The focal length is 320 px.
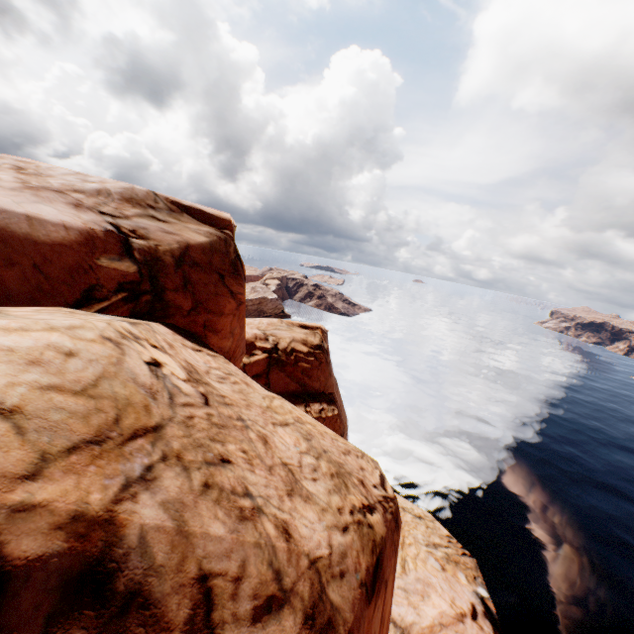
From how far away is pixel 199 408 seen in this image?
17.9 ft

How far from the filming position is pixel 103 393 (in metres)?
3.99

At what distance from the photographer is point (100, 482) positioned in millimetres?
3031

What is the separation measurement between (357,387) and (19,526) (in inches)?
2562

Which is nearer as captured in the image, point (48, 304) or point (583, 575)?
point (48, 304)

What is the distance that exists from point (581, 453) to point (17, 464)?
75392 millimetres

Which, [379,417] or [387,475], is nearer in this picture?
[387,475]

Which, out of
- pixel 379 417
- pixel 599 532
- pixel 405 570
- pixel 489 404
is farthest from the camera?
pixel 489 404

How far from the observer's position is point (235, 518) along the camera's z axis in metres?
3.99

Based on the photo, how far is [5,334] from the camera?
143 inches

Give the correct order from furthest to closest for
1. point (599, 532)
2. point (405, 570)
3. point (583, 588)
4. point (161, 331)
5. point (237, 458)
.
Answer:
point (599, 532) → point (583, 588) → point (405, 570) → point (161, 331) → point (237, 458)

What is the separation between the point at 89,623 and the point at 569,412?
9305cm

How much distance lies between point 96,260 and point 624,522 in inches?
2437

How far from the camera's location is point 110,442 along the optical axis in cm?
350

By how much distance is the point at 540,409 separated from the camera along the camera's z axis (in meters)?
70.6

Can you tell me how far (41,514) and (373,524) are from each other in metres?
6.07

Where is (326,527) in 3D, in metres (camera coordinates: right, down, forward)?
(0.16, 3.55, 5.35)

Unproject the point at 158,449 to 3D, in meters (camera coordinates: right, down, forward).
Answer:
(-1.98, 1.65, 3.95)

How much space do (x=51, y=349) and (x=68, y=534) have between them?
88.8 inches

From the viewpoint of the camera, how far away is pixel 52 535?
246cm

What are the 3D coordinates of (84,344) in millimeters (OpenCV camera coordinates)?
(-3226, 378, 4402)

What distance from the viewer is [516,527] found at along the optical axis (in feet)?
120

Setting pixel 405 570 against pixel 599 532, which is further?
pixel 599 532
